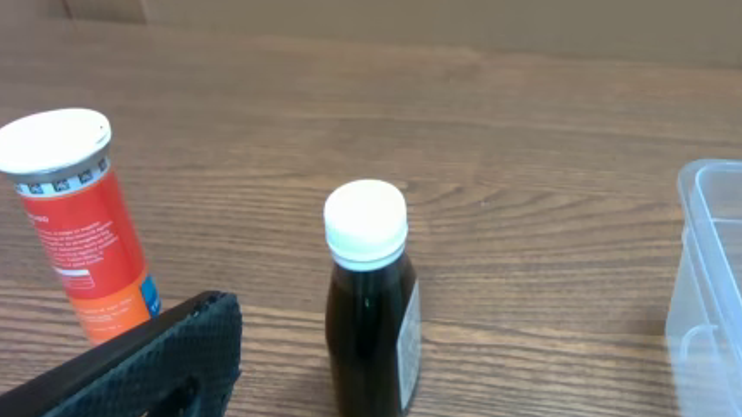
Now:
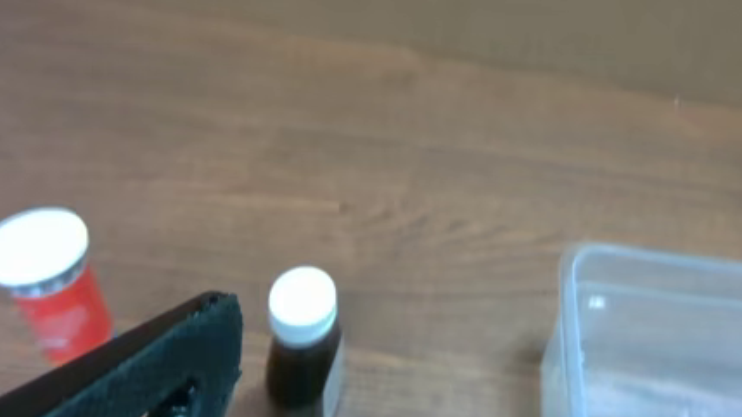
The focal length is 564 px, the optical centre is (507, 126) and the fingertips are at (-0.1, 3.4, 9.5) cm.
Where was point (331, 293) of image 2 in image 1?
[400, 212]
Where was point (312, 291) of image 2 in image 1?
[378, 204]
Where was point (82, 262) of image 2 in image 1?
[103, 160]
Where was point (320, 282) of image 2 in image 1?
[388, 196]
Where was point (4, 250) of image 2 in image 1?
[13, 140]
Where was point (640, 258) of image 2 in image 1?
out of view
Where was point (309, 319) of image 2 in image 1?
[374, 236]
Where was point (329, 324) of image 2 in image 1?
[400, 242]
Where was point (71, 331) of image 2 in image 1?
[94, 258]
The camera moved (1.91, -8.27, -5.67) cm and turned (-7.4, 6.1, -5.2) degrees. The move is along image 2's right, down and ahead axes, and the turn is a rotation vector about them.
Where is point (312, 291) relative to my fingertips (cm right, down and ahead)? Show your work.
Match in image 1: (378, 204)
Lens distortion: small
With the camera's turn undone = (378, 204) rotated by (7.4, -6.1, 5.2) degrees = (311, 117)
Shift in y = 117 − 291 = -174 px
Pixels from centre = 117 − 126 = -9 px
Depth = (focal length × move down − pixels from centre × move ahead) / shift = (564 × (-8.27) − (-9) × (-5.67)) / (-174) = (-4664.28 − 51.03) / (-174) = -4715.31 / (-174) = 27.1 cm
Right of the camera = (x − centre x) × depth / focal length = (312 − 507) × 27.1 / 564 = -9.4 cm
Down from the camera = (y − centre y) × depth / focal length = (291 − 126) × 27.1 / 564 = 7.9 cm
From the fingertips = (right, down, depth) − fingertips = (-9.4, 7.9, 27.1) − (-0.1, 3.4, 9.5) = (-9.3, 4.5, 17.6) cm
Would closing now pinch that exact spot? no
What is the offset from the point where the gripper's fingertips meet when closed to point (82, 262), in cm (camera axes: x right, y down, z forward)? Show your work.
Match in image 1: (103, 160)
Lens distortion: small
With the camera's turn undone = (103, 160) rotated by (7.4, -6.1, 5.2) degrees = (4, 44)
Shift in y = 44 − 262 = -218 px
Pixels from centre = 44 − 126 = -82 px
Depth = (focal length × move down − pixels from centre × move ahead) / shift = (564 × (-8.27) − (-82) × (-5.67)) / (-218) = (-4664.28 − 464.94) / (-218) = -5129.22 / (-218) = 23.5 cm
Right of the camera ≈ -18.0 cm
Down from the camera ≈ 5.8 cm
From the fingertips = (right, down, depth) − fingertips = (-18.0, 5.8, 23.5) − (-0.1, 3.4, 9.5) = (-17.9, 2.4, 14.0) cm
Would closing now pinch that exact spot? no
